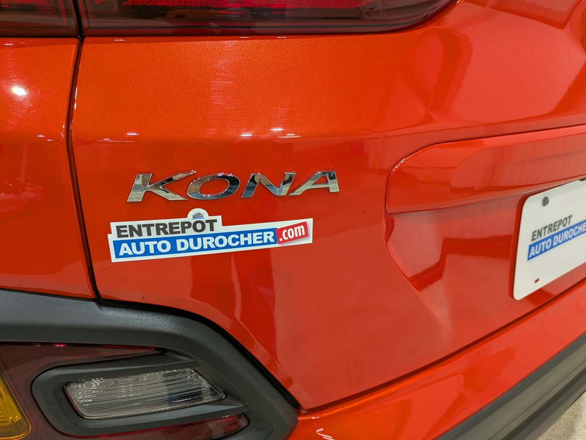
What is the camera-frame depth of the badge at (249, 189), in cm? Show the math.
Edges: (131, 188), (338, 180)
Actual span parallel to the image plane ≈ 17.8 cm
Apparent span = √((338 − 131)² + (188 − 180)²) = 207 px
Focal length ≈ 410 px
Depth = focal length × actual span / apparent span = 410 × 17.8 / 207 = 35.3 cm
